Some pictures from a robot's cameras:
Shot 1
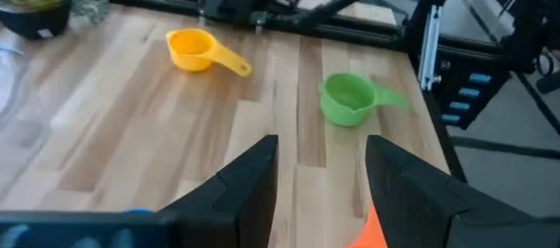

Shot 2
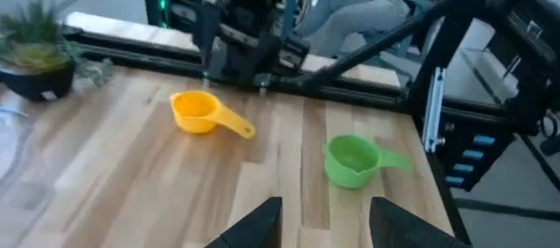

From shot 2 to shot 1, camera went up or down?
down
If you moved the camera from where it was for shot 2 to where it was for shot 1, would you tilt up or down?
down
